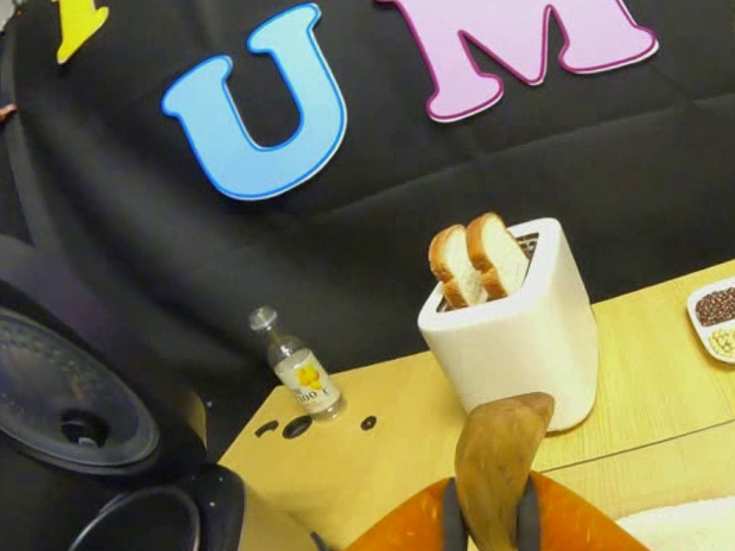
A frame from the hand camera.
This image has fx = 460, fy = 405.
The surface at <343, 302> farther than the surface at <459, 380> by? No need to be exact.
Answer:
36cm.
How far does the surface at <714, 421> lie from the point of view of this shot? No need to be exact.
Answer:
26cm.
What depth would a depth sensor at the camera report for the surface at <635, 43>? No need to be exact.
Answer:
45cm.
